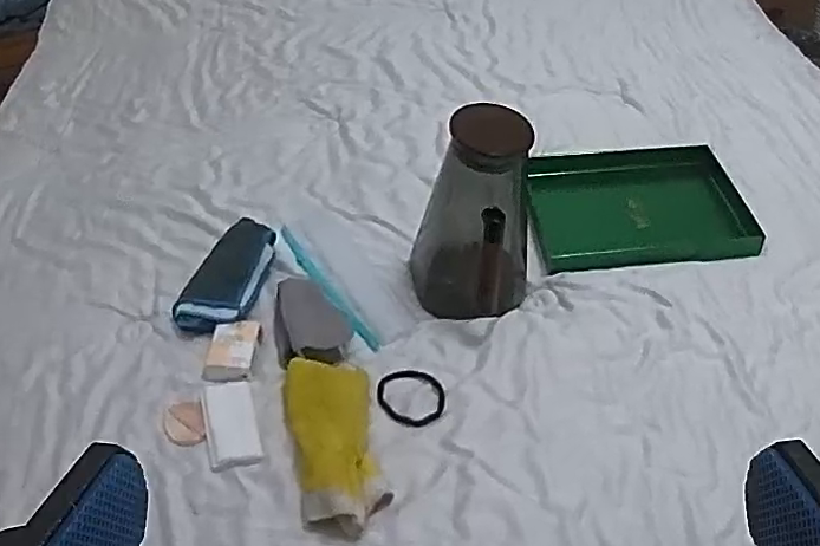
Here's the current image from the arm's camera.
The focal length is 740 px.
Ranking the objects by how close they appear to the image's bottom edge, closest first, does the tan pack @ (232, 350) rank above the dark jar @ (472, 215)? yes
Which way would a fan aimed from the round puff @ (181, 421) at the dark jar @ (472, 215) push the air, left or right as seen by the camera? right
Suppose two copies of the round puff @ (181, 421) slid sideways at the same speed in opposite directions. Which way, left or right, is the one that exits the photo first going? left
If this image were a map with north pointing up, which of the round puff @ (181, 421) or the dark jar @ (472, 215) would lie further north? the dark jar
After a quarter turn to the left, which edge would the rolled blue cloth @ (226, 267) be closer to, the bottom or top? bottom
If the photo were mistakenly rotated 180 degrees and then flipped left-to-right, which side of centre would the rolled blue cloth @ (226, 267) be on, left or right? left
